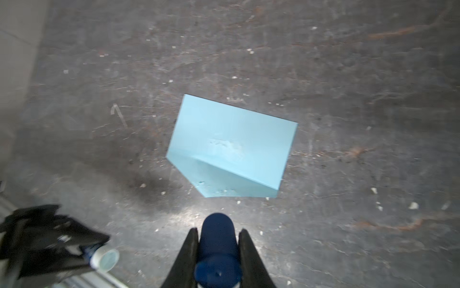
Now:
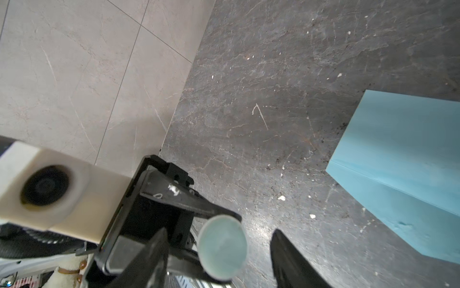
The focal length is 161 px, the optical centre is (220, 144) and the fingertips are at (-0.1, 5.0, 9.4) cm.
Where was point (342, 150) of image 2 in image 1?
[174, 140]
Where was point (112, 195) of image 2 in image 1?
out of view
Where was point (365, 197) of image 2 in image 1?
[187, 170]
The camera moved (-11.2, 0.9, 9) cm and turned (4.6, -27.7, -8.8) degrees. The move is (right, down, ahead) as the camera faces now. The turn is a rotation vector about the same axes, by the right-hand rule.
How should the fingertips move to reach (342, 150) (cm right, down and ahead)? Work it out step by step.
In image 1: (174, 140)
Lens distortion: small
Corrected for the turn = (174, 140) rotated by (-4.6, 27.7, 8.8) degrees = (253, 152)
Parallax in x = 253 − 342 = -89 px
Pixels from centre = 253 − 220 = 33 px
Depth = (focal length × move right − pixels from centre × move ahead) / parallax = (161 × (-11.2) − 33 × 9) / (-89) = (-1803.2 − 297) / (-89) = -2100.2 / (-89) = 23.6 cm
Right of the camera = (x − centre x) × depth / focal length = (342 − 220) × 23.6 / 161 = 17.9 cm
Down from the camera = (y − centre y) × depth / focal length = (150 − 144) × 23.6 / 161 = 0.9 cm
Offset = (right, down, depth) − fingertips = (17.9, 0.9, 23.6) − (-0.1, 5.0, 9.4) = (18.0, -4.1, 14.2) cm
Between the fingers? no
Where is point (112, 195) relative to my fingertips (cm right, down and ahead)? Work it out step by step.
In image 1: out of view, so can't triangulate
Depth by eye ≈ 12.9 cm
Right of the camera ≈ -8.6 cm
Down from the camera ≈ 3.9 cm
Offset = (right, down, depth) − fingertips = (-8.6, 3.9, 12.9) − (-0.1, 5.0, 9.4) = (-8.5, -1.1, 3.5) cm
Between the fingers? no
